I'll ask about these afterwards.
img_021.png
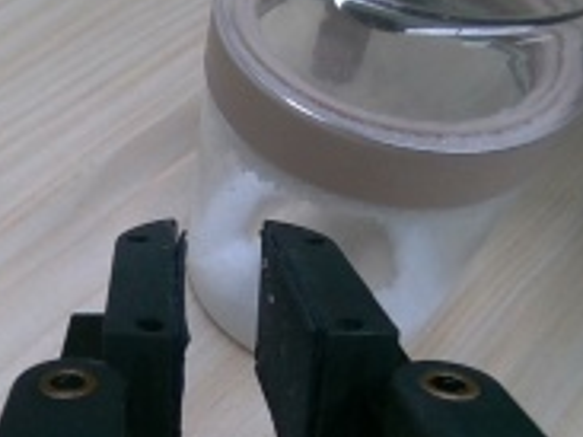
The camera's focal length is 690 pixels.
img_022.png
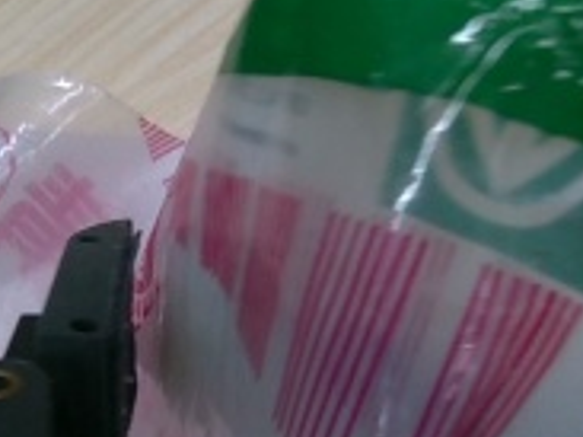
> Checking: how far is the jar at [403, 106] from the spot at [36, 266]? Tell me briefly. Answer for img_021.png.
approx 128 mm
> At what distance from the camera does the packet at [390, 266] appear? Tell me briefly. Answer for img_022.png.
Approximately 61 mm.
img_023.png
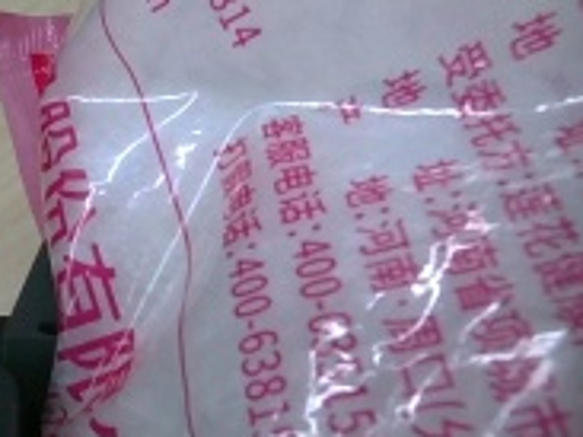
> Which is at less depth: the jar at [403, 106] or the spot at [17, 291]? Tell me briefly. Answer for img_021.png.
The jar at [403, 106] is closest.
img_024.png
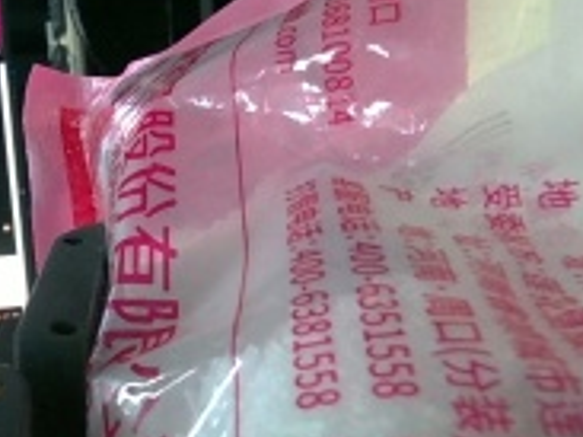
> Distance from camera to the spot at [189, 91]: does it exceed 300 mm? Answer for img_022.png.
no
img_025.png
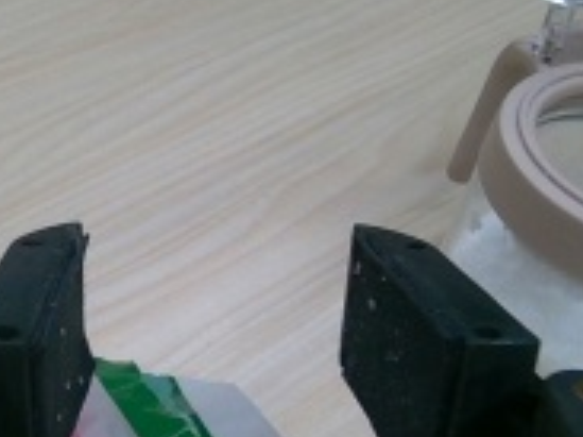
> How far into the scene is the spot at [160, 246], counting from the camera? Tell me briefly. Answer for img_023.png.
About 84 mm.
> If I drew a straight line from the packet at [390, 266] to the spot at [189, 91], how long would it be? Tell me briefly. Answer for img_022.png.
Somewhere around 118 mm.
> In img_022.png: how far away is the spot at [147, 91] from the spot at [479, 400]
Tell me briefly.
That's roughly 133 mm.
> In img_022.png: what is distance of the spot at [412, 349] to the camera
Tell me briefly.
It's roughly 59 mm from the lens.
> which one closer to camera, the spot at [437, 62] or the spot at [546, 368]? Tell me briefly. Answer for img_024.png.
The spot at [546, 368] is nearer the lens.
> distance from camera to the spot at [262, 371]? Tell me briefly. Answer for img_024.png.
Roughly 77 mm.
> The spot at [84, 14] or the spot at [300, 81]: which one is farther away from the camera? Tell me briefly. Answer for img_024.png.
The spot at [84, 14], it's more distant.
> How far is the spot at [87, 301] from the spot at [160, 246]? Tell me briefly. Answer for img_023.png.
Straight line: 11 mm.
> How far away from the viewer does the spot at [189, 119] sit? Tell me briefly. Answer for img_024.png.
The camera is 118 mm from the spot at [189, 119].
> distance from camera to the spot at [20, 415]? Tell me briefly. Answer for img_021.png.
Maybe 65 mm.
